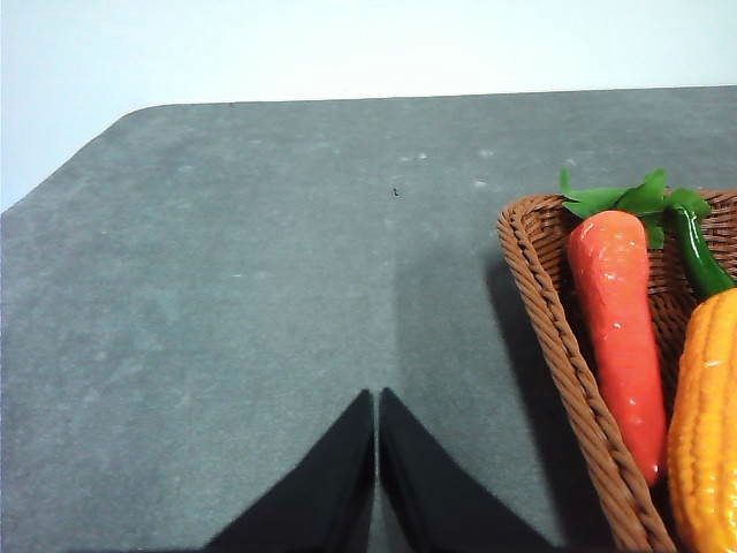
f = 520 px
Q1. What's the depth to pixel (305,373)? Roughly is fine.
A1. 29cm

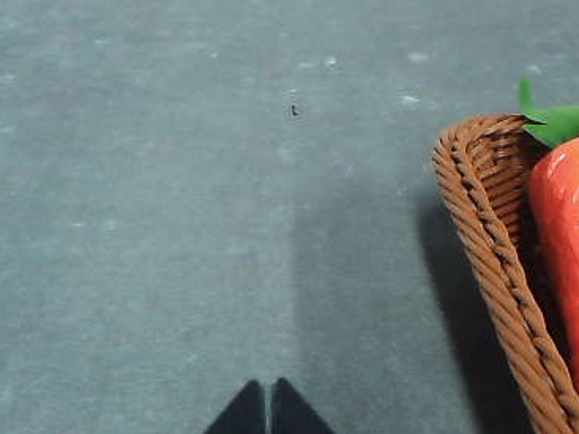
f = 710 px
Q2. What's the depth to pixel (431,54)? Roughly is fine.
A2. 55cm

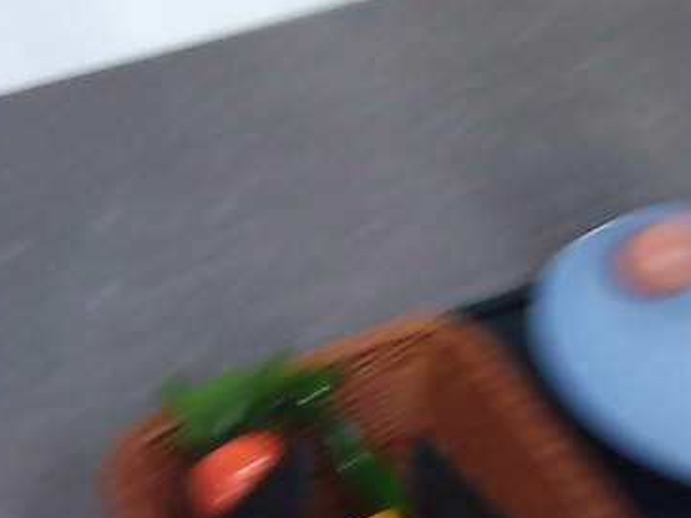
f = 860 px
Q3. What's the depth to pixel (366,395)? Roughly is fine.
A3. 44cm

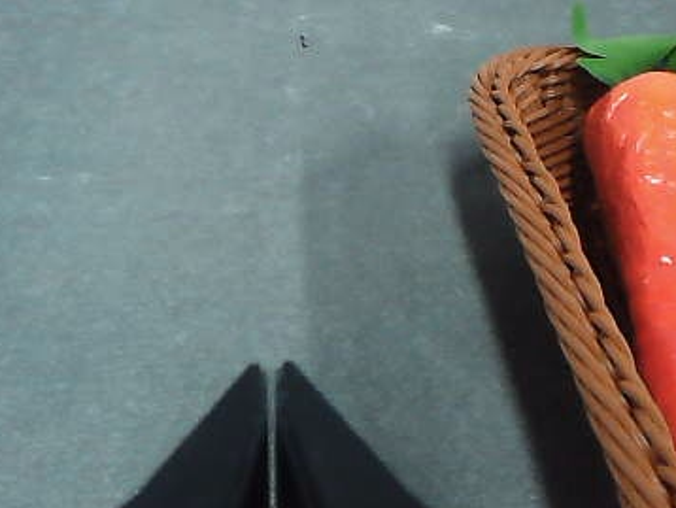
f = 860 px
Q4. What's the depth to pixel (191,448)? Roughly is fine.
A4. 10cm

